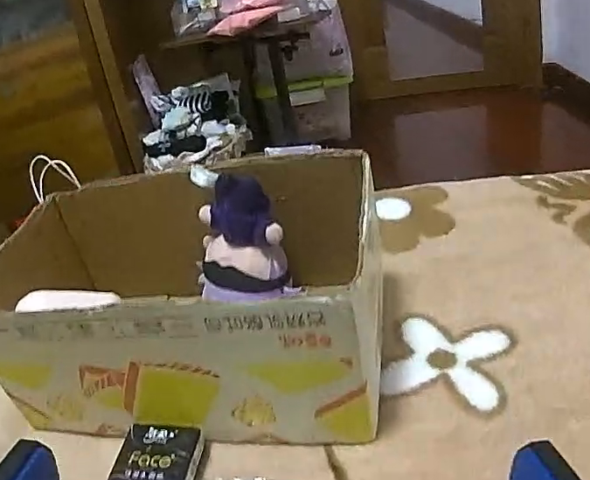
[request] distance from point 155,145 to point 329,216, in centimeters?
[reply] Just about 109.5 cm.
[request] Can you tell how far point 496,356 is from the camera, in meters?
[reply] 0.315 m from the camera.
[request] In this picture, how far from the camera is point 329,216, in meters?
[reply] Estimated at 0.369 m.
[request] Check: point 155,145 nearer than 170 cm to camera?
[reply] yes
